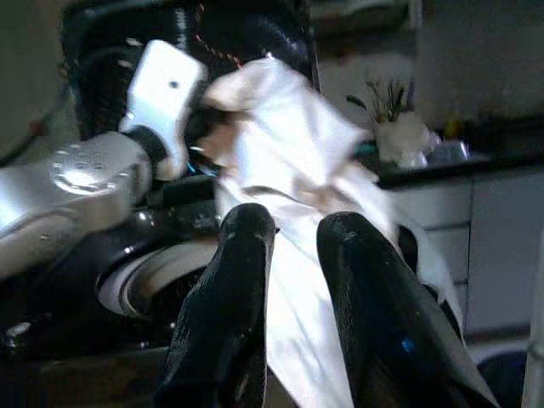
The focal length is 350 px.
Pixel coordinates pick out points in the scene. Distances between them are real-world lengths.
If I drew a straight line from pixel (103, 186) to pixel (365, 231), how long would it be? A rough figure will do. Around 20 centimeters.
Which one is more in the foreground, pixel (36, 167) or pixel (239, 306)? Pixel (239, 306).
Is distance camera to pixel (365, 231) smaller than 20 centimeters? Write 1 for yes and 0 for no. 1
